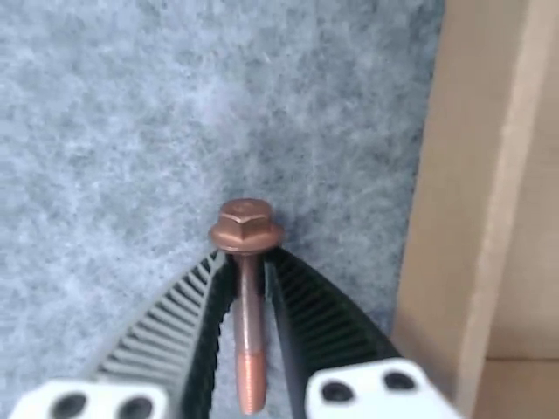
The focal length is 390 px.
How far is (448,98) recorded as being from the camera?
0.10 meters

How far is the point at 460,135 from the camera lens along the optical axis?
0.300ft

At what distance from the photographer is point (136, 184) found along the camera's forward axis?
11.5 centimetres

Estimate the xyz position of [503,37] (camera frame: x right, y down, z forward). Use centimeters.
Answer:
(4.4, -3.4, 7.7)

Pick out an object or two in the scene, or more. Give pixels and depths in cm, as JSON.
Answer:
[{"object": "copper-coloured hex-head bolt", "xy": [245, 229], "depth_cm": 10.4}]

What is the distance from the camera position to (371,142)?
0.382 ft

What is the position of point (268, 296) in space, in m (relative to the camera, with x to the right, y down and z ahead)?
(-0.003, 0.024, 0.112)

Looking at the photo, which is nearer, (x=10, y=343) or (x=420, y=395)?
(x=420, y=395)

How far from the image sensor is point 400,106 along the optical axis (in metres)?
0.11

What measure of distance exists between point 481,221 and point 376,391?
0.129 feet

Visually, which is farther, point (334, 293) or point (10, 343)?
point (10, 343)

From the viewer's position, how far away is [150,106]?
0.11m

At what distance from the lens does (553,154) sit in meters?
0.12

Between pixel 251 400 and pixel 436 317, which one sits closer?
pixel 436 317

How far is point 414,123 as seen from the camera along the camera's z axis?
116 mm

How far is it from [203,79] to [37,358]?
0.10 metres

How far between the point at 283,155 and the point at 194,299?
1.88 inches

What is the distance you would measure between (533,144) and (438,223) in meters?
0.05
